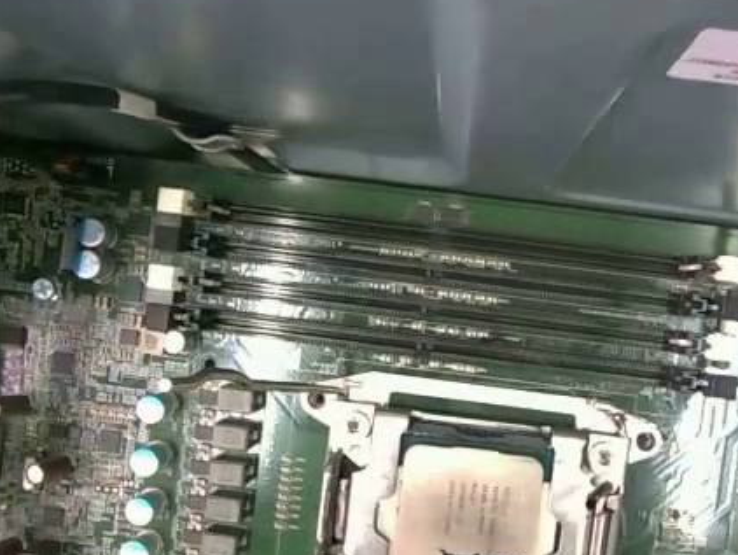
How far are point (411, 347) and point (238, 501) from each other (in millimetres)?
65

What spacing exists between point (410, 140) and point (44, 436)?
0.458ft

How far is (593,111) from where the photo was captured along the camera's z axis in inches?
4.51

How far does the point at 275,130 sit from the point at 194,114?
0.061 ft

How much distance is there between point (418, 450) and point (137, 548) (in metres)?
0.084

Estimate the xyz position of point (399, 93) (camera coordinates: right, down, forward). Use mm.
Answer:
(6, -32, 123)

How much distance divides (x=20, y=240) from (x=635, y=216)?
0.178 metres

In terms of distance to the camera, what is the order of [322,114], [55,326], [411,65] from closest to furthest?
[411,65], [322,114], [55,326]

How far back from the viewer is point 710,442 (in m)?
0.187

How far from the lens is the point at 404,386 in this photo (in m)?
0.197

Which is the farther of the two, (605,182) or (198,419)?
(198,419)

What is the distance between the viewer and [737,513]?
0.606ft

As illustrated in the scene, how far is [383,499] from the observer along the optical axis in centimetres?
19.0

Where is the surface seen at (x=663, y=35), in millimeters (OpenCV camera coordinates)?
(35, -29, 82)

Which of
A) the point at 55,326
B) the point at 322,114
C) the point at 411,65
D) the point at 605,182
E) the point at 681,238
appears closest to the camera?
the point at 411,65

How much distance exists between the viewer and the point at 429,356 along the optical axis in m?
0.196

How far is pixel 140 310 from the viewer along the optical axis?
208 mm

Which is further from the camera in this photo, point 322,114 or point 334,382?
point 334,382

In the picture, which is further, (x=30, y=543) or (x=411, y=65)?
(x=30, y=543)

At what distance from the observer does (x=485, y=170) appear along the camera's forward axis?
0.564 feet

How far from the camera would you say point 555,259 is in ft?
0.630

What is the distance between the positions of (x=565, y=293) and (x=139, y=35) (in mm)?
126

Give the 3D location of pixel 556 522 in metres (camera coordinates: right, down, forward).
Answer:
(0.052, 0.068, 0.184)
